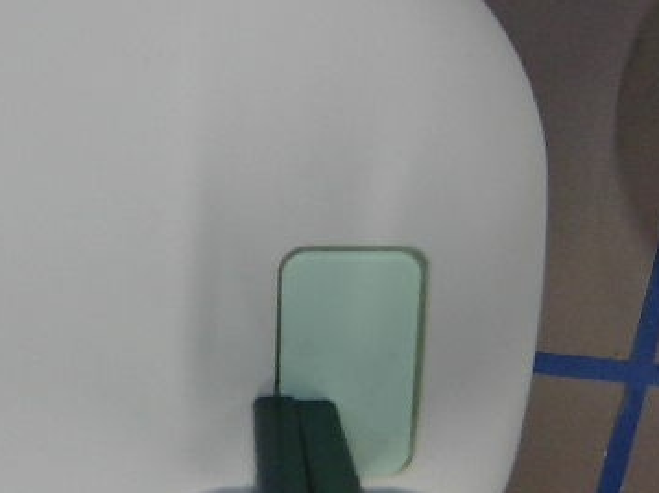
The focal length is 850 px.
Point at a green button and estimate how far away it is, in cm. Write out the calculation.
Pixel: (349, 301)
Endpoints: (277, 360), (419, 363)
Apparent size = sqrt((419 - 277)^2 + (363 - 360)^2) = 142 px
Physical size ≈ 2.5 cm
Depth = focal length * physical size / apparent size = 850 * 2.5 / 142 = 15.0 cm
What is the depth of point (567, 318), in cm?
34.3
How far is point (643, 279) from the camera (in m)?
0.338
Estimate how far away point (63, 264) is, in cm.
14.5
